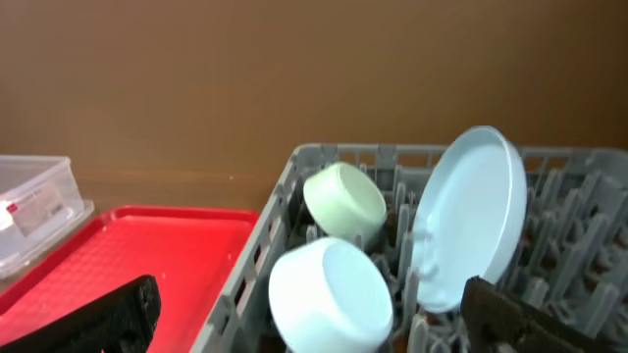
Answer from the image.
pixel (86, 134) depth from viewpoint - 69.0 cm.
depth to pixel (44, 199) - 49.3 cm.
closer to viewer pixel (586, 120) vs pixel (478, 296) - Pixel (478, 296).
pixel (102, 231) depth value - 52.0 cm.
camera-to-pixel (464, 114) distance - 55.8 cm.
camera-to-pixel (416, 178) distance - 52.3 cm.
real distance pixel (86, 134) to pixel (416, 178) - 69.1 cm.
